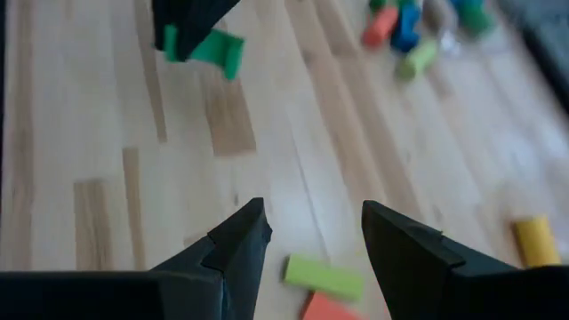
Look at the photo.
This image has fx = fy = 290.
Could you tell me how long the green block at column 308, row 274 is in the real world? 7.6 cm
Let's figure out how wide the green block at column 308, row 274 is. 2.2 cm
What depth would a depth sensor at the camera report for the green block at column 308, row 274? 26.7 cm
